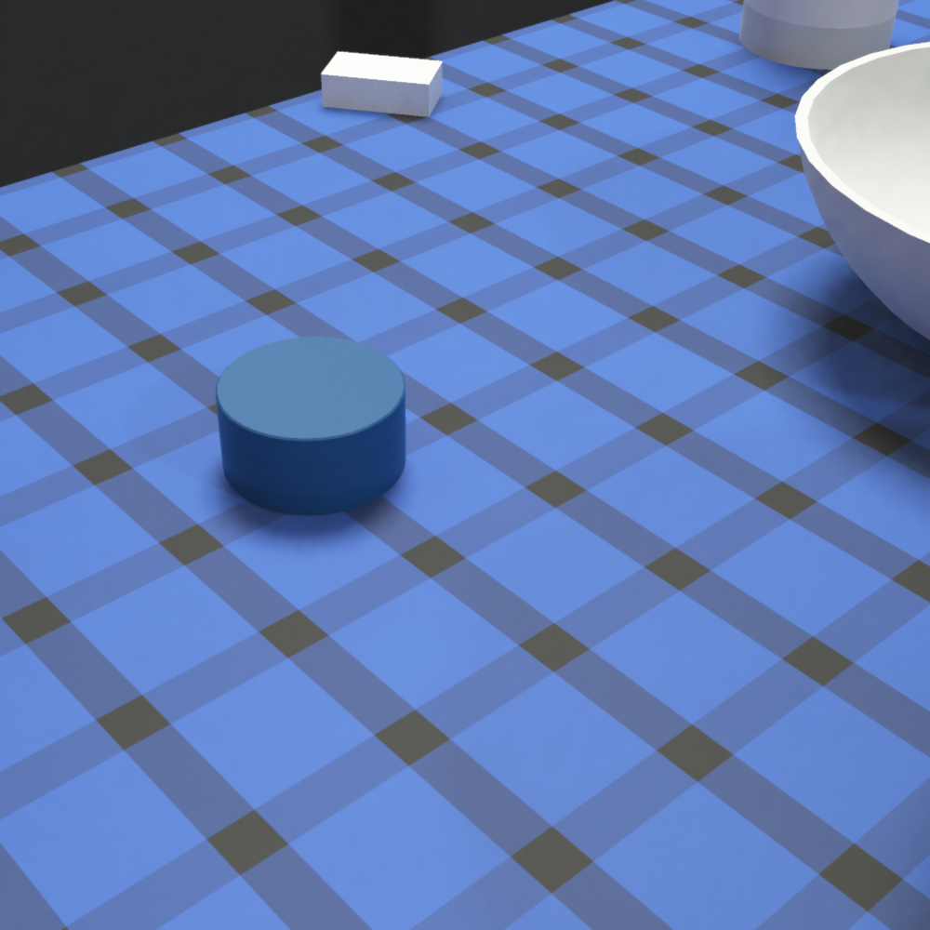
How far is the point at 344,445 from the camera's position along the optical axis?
0.301 m

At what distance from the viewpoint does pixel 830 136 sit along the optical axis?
1.261ft

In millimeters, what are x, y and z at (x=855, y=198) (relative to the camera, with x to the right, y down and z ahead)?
(88, -60, 327)

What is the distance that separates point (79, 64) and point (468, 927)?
0.520m

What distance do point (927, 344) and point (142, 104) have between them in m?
0.432

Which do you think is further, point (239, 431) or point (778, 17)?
point (778, 17)

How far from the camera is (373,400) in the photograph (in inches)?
12.21

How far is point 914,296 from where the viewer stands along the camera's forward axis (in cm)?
32.8

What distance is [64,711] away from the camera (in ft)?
0.864

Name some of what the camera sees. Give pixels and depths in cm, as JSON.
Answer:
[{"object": "block", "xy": [381, 84], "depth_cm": 47.9}]

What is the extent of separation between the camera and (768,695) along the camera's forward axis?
0.270 m

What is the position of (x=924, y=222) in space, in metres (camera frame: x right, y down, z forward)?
(0.128, -0.067, 0.404)

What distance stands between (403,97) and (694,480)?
213 mm

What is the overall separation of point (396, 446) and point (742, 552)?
77 mm

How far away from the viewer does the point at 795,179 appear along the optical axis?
1.474ft

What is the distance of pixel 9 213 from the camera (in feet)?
1.382

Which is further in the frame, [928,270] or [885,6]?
[885,6]

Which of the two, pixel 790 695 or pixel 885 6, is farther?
pixel 885 6
